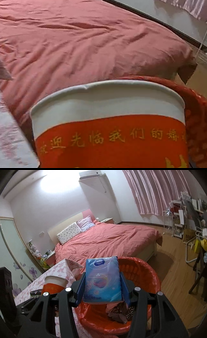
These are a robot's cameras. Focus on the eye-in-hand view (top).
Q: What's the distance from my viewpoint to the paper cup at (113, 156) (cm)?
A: 8 cm
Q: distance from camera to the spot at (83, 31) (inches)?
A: 40 in
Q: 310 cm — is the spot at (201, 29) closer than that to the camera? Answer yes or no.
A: Yes
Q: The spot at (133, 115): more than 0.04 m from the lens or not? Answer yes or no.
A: Yes
